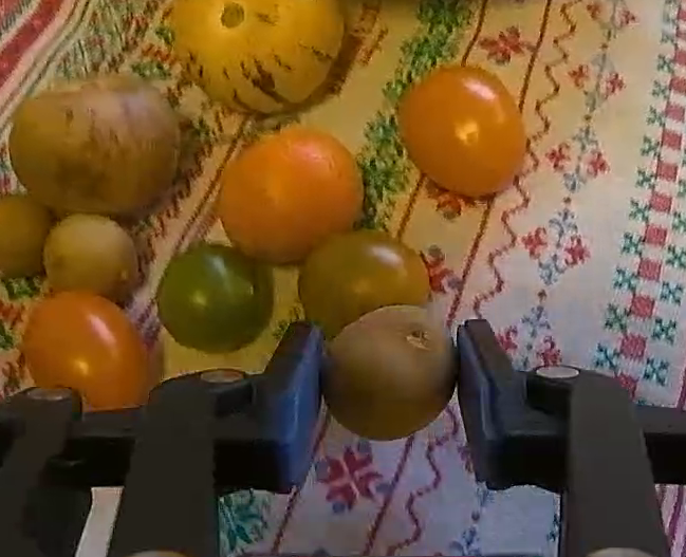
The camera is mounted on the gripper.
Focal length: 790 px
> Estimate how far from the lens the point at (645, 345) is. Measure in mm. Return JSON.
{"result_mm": 187}
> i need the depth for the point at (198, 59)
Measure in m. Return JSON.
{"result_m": 0.224}
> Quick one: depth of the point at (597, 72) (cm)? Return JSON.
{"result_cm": 22.7}
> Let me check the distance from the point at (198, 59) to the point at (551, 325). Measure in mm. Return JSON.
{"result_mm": 126}
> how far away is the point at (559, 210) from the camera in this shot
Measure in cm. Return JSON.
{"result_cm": 20.9}
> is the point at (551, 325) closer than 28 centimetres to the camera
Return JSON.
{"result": true}
